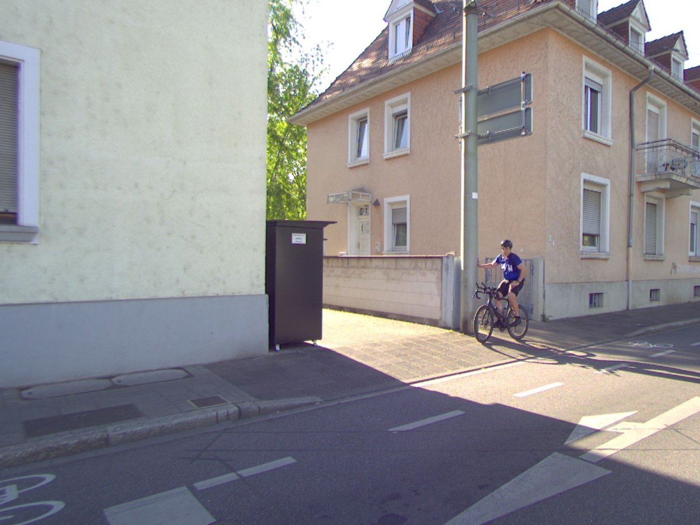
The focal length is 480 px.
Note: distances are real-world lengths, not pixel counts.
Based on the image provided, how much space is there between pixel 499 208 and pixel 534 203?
108 cm

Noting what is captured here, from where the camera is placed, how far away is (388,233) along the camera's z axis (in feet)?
55.3

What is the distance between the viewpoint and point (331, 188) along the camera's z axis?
1966 cm

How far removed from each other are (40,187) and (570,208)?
11.5m

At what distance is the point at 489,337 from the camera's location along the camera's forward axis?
885 centimetres

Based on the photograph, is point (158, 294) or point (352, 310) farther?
point (352, 310)

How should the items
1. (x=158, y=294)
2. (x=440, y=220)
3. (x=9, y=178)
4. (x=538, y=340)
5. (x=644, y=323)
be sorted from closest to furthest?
(x=9, y=178) → (x=158, y=294) → (x=538, y=340) → (x=644, y=323) → (x=440, y=220)

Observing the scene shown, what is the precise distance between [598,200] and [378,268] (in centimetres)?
714

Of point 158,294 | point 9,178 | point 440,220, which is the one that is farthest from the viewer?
point 440,220

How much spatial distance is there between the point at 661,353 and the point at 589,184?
259 inches

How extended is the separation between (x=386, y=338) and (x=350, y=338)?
0.65m

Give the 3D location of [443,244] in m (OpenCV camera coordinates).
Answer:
(2.90, -0.55, 14.70)

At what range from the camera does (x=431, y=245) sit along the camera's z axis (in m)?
15.1

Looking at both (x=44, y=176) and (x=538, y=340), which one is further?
(x=538, y=340)

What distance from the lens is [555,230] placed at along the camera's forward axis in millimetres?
12032

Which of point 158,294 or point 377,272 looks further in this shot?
point 377,272

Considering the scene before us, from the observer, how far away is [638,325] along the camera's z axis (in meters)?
10.9

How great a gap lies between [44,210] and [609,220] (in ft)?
44.8

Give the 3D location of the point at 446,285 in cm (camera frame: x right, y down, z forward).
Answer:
(201, 45, 990)

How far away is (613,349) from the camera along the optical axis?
8312 millimetres

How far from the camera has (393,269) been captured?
444 inches

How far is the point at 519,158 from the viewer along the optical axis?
489 inches

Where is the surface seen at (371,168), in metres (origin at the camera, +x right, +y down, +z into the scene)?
(0.81, -3.30, 17.55)
